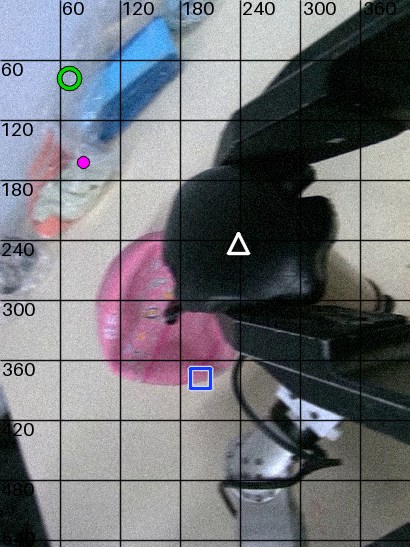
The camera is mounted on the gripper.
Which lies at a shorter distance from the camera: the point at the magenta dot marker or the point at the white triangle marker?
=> The point at the white triangle marker
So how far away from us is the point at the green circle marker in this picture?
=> 64 cm
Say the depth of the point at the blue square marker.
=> 35 cm
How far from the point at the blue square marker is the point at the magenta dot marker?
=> 41 cm
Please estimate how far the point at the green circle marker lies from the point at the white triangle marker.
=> 73 cm
